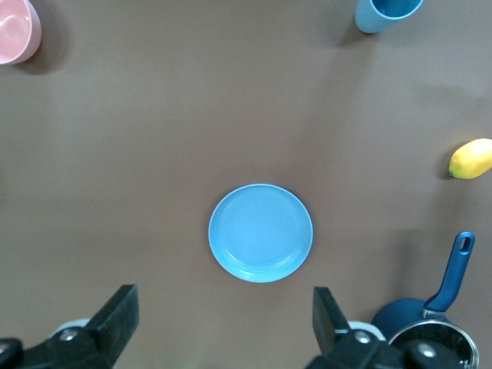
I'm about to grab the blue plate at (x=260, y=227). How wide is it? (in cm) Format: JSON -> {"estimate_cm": 20.0}
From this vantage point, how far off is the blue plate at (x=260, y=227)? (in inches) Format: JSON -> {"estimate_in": 23.0}
